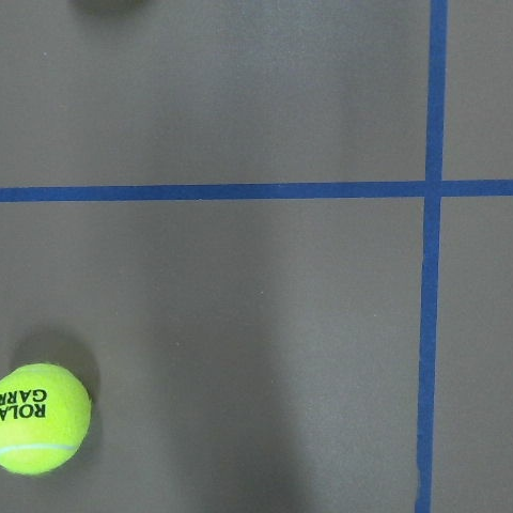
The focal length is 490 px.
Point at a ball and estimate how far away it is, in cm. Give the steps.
Location: (35, 412)
Endpoints: (4, 377), (66, 460)
Size in the image = sqrt((66 - 4)^2 + (460 - 377)^2) = 104 px
True size: about 6.6 cm
Depth = focal length * true size / size in the image = 490 * 6.6 / 104 = 31.1 cm
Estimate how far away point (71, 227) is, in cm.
35.0
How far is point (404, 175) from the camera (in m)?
0.314
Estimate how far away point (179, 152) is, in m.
0.334
